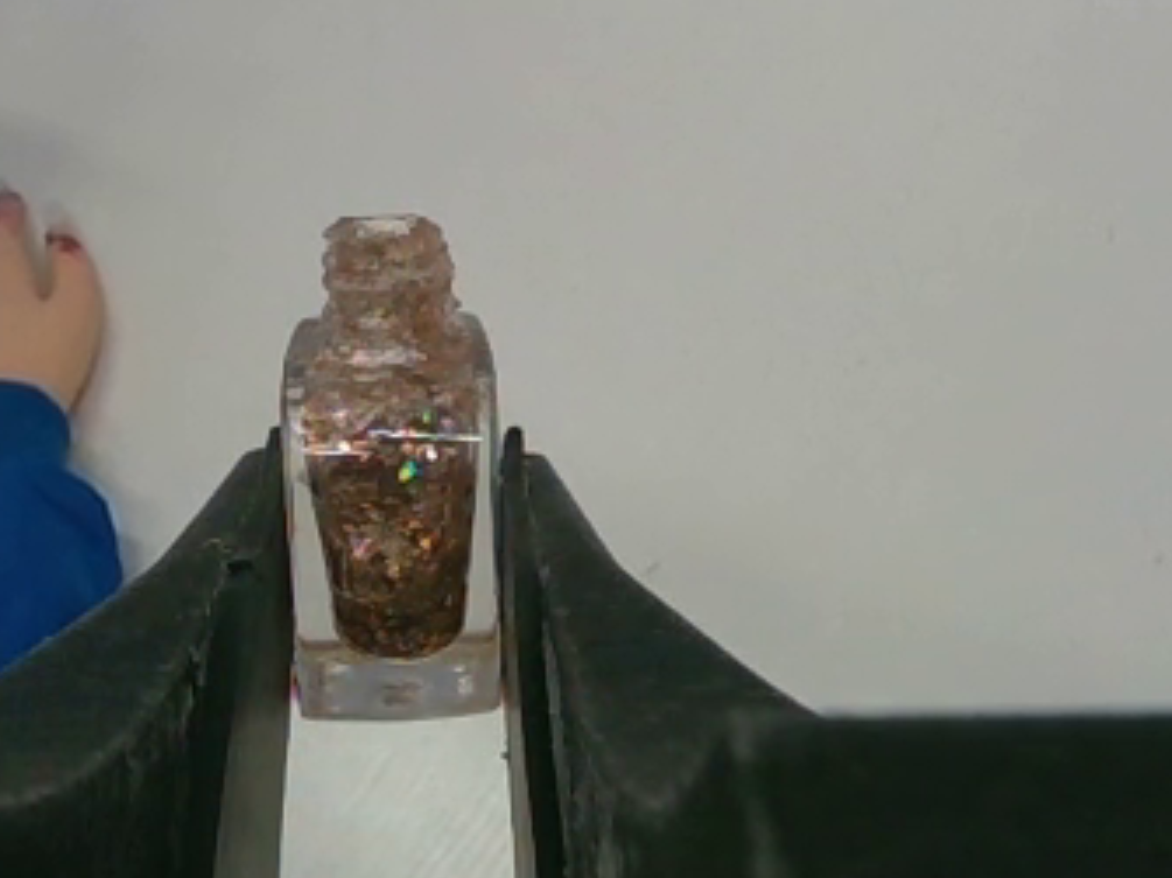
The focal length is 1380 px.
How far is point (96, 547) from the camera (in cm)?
45.0
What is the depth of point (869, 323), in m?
0.457
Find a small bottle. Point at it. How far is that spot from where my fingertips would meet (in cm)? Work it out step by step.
Where the fingertips would meet: at (404, 490), depth: about 14.9 cm
Small bottle: at (386, 379), depth: about 12.3 cm
Forward = object depth - fingertip depth = 12.3 - 14.9 = -2.6 cm
Right of the fingertips: about -0.1 cm
Down from the fingertips: about -1.3 cm
Distance = sqrt(forward^2 + right^2 + down^2) = sqrt((-2.6)^2 + (-0.1)^2 + (-1.3)^2) = 2.9 cm
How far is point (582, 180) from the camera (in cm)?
53.5
